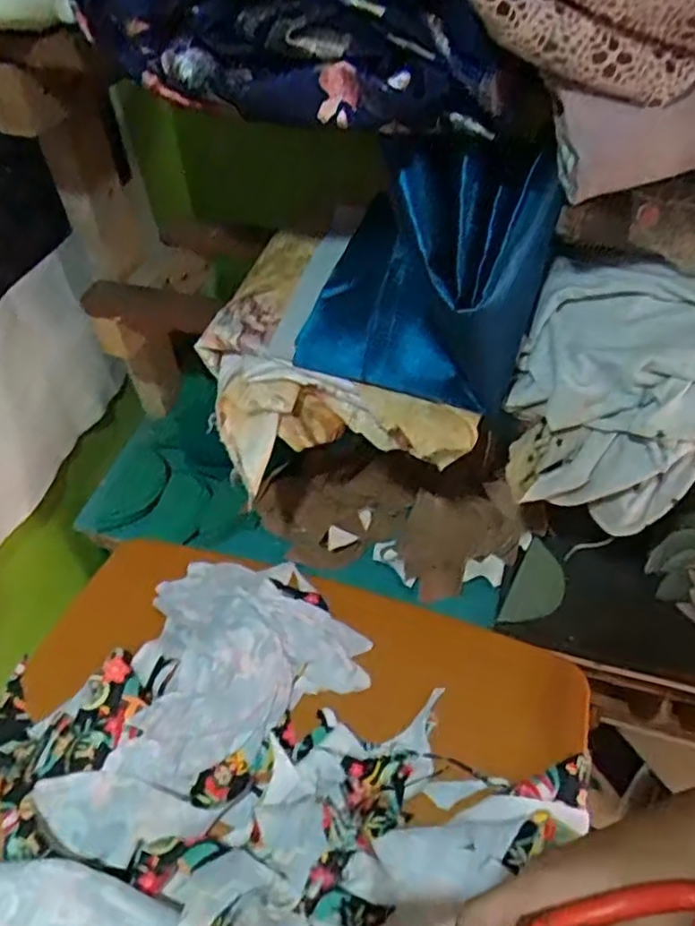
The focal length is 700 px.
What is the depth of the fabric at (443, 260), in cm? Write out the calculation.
Opposite edges: (474, 140), (391, 390)
Real size ≈ 20.1 cm
Apparent size = sqrt((474 - 391)^2 + (390 - 140)^2) = 263 px
Distance = focal length * real size / apparent size = 700 * 20.1 / 263 = 53.5 cm
